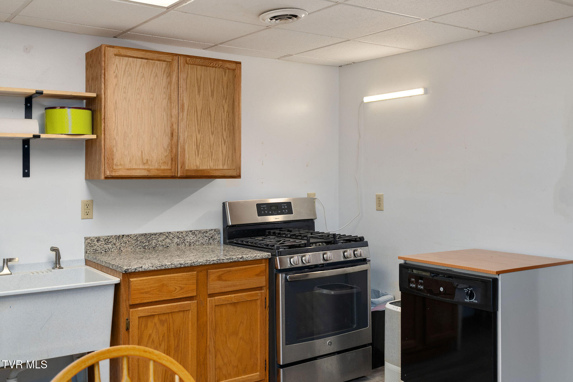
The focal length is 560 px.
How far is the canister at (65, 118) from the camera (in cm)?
319.9
